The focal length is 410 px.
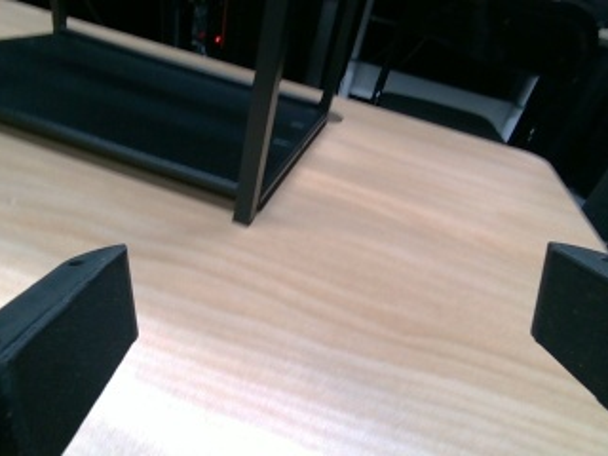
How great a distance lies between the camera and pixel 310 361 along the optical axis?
12.5cm

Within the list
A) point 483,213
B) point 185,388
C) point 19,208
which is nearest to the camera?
point 185,388

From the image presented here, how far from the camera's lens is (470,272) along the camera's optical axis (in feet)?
0.608

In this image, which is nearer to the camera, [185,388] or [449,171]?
[185,388]

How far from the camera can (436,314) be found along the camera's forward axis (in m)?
0.156

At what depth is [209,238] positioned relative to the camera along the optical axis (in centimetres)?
16.1

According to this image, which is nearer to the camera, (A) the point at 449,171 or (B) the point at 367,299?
(B) the point at 367,299

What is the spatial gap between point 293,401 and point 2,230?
0.369 feet

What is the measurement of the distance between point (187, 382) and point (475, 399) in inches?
3.40

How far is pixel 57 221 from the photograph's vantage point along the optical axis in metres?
0.147

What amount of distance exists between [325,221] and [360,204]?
0.096 feet

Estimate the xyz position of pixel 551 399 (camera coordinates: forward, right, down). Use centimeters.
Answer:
(13.4, 8.0, 5.5)

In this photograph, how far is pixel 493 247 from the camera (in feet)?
0.684

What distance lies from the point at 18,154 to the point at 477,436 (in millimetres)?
202

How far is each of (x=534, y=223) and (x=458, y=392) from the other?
15.4 cm

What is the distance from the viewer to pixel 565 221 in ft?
0.835

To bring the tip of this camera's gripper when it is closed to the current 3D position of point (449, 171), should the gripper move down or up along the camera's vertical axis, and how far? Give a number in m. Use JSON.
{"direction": "up", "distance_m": 0.044}

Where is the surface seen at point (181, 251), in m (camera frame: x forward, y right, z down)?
(0.151, -0.045, 0.009)

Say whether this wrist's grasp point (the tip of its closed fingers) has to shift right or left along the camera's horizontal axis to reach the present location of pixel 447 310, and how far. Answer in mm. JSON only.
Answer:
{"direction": "right", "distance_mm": 49}

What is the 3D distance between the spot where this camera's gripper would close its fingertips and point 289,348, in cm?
3.5

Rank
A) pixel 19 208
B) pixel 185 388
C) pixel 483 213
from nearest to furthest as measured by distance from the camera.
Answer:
pixel 185 388 → pixel 19 208 → pixel 483 213

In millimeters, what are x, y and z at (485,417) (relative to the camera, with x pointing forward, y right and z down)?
(122, 53, 56)

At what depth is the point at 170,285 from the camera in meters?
0.136

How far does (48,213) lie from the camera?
5.86 inches

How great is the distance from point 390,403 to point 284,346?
0.035m

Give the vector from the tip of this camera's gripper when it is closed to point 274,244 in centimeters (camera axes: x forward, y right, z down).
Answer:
(5.6, -1.8, 0.0)

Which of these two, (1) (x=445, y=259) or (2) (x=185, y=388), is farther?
(1) (x=445, y=259)
